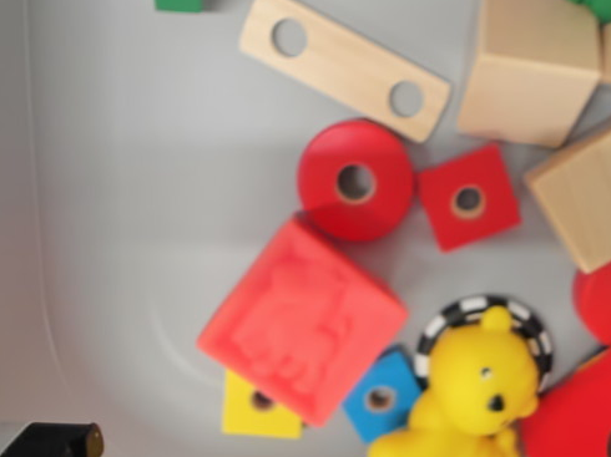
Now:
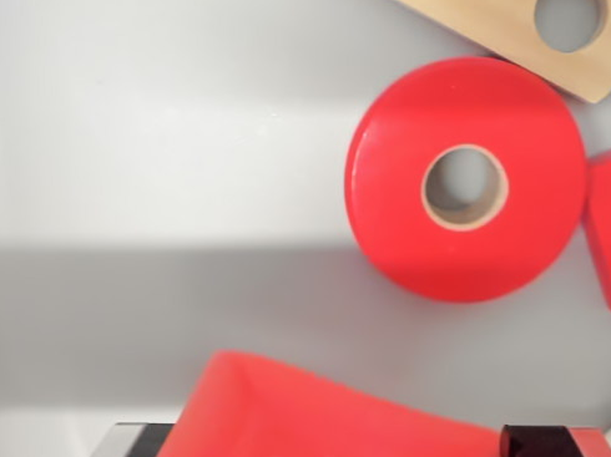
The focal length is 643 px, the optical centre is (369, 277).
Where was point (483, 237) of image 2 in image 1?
[364, 207]
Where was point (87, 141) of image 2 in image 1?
[170, 157]
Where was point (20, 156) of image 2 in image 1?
[137, 164]
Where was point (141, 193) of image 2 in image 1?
[196, 183]
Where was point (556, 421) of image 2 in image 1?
[414, 308]
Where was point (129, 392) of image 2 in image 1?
[186, 288]
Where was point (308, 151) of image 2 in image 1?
[280, 163]
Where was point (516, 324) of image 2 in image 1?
[390, 255]
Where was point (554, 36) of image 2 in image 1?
[402, 109]
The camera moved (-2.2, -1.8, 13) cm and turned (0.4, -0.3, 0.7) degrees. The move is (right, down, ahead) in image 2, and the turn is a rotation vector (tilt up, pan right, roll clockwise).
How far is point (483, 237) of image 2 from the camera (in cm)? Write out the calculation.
In image 1: (364, 207)
Lens distortion: small
With the camera's turn undone = (364, 207) rotated by (-0.4, 0.3, -0.7) degrees = (367, 212)
Shift in x = 367 - 483 = -116 px
Pixels from centre = 367 - 369 = -2 px
Depth = (focal length * move right - pixels from centre * move ahead) / shift = (643 * (-2.2) - (-2) * 13) / (-116) = (-1414.6 - (-26)) / (-116) = -1388.6 / (-116) = 12.0 cm
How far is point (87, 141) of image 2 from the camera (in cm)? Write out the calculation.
In image 1: (170, 157)
Lens distortion: small
With the camera's turn undone = (170, 157) rotated by (-0.4, 0.3, -0.7) degrees = (173, 164)
Shift in x = 173 - 87 = 86 px
Pixels from centre = 173 - 369 = -196 px
Depth = (focal length * move right - pixels from centre * move ahead) / shift = (643 * (-2.2) - (-196) * 13) / 86 = (-1414.6 - (-2548)) / 86 = 1133.4 / 86 = 13.2 cm
